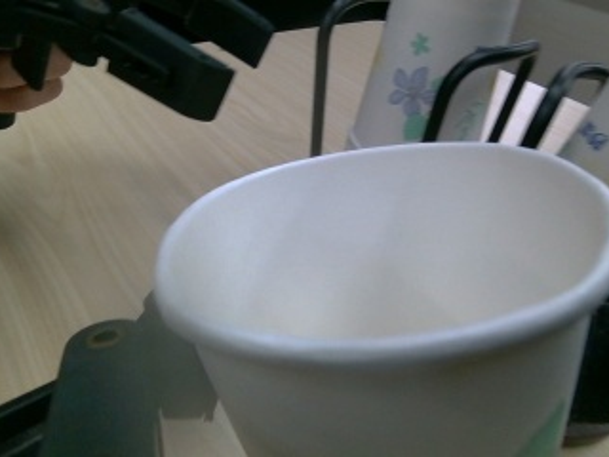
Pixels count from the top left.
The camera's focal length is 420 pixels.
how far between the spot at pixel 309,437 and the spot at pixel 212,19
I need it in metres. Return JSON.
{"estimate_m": 0.206}

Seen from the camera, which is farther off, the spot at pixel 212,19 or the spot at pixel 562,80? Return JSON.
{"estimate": "spot at pixel 212,19"}

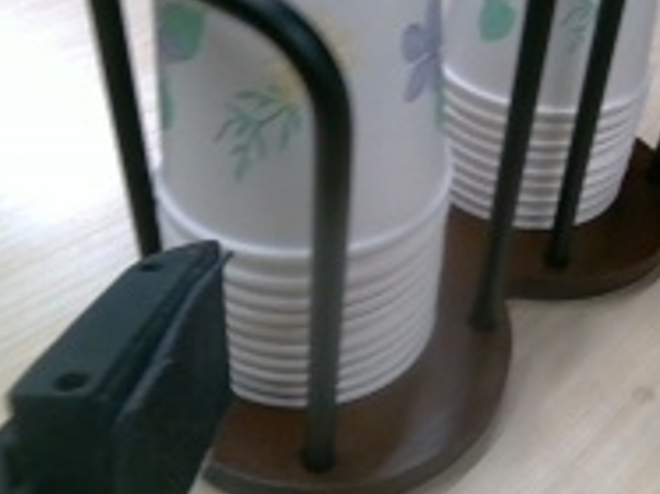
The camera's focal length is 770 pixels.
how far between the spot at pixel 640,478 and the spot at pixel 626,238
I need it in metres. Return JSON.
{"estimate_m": 0.085}

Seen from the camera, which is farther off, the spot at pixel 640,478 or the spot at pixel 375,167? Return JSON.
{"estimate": "spot at pixel 640,478"}

